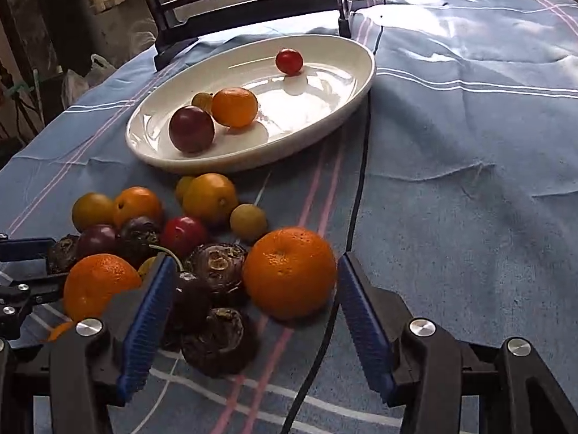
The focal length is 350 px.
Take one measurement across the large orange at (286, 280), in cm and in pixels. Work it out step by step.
True size ≈ 4.5 cm
Edge pixels: (270, 316), (309, 230)
Size in the image = √((309 - 270)² + (316 - 230)²) = 94 px
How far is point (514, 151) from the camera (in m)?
0.203
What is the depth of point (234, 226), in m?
0.213
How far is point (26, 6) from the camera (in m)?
1.378
